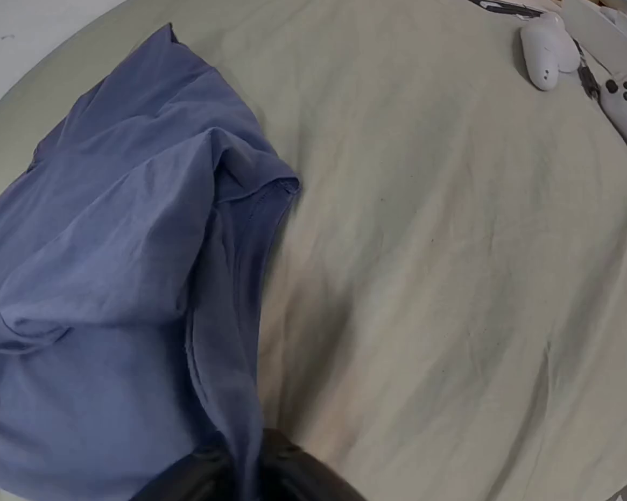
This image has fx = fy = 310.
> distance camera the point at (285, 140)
186 mm
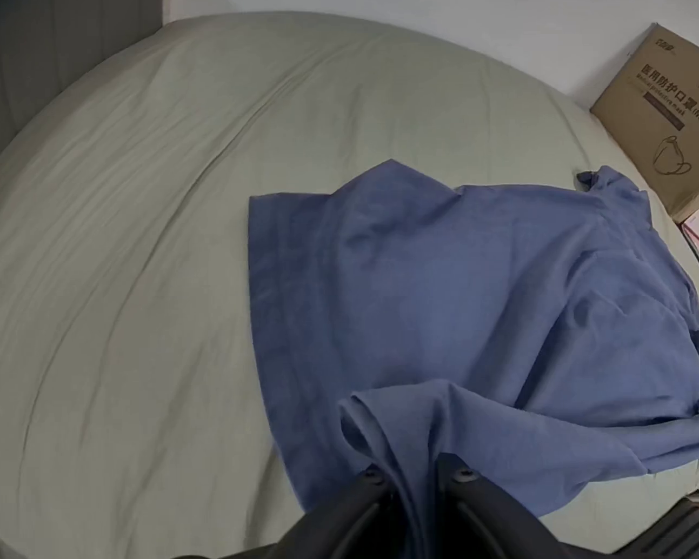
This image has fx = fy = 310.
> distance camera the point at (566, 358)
175 mm
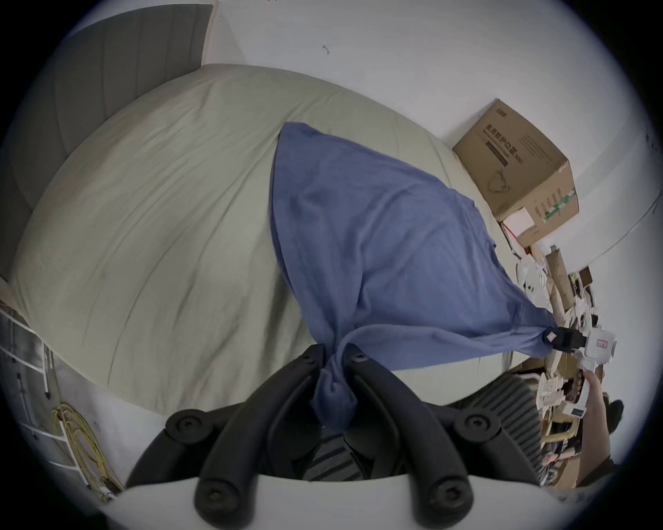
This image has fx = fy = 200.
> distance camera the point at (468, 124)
791 mm
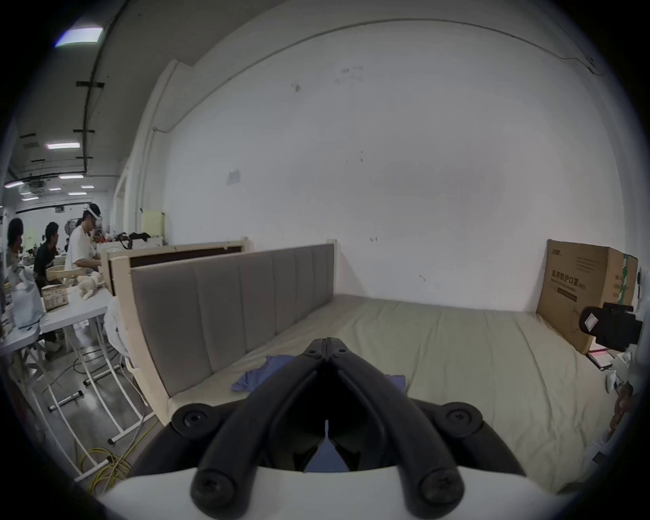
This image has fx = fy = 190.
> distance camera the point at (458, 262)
1000 mm
